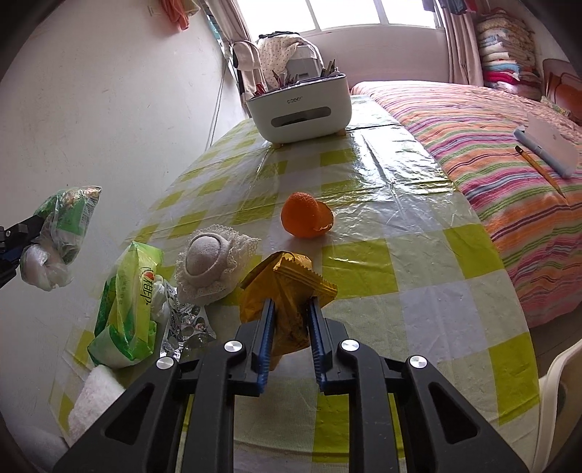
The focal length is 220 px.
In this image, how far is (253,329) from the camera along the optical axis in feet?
0.31

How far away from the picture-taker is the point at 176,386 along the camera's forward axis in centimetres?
6.1

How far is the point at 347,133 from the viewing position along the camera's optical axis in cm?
39.7

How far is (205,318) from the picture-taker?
166mm

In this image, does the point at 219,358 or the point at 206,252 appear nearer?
the point at 219,358

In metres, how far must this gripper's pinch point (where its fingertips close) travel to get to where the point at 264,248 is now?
0.10

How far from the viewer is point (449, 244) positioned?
15.5 cm

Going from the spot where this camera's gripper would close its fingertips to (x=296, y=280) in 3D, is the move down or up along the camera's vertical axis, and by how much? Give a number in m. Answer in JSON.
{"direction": "up", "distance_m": 0.021}

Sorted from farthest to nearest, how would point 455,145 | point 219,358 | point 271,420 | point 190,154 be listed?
point 190,154
point 455,145
point 271,420
point 219,358

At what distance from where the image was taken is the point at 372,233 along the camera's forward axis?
191 millimetres

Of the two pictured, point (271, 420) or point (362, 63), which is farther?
point (362, 63)

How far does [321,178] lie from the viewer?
0.29 m

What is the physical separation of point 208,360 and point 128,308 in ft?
0.43

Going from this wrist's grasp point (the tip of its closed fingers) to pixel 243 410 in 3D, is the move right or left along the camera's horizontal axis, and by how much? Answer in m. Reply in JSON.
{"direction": "left", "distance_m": 0.031}

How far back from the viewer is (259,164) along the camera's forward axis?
388 millimetres

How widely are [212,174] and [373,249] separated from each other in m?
0.39

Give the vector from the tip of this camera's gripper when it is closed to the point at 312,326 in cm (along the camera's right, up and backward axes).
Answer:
(0.8, 0.2, 3.4)

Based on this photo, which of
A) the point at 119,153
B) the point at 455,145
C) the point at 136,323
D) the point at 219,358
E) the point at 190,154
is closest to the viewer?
the point at 219,358

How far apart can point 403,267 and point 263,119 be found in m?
0.37

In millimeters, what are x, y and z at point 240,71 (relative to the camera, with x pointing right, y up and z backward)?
(-366, 1261, -1212)

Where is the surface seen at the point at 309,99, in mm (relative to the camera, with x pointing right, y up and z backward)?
(32, 261, -332)

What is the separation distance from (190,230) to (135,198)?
488 mm

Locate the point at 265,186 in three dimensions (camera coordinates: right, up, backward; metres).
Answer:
(-0.037, 0.090, -0.317)

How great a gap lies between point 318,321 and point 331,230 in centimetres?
12.7

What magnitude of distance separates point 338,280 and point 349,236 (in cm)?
4.9

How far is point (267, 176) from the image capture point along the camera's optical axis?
34.1 centimetres

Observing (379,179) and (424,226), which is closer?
(424,226)
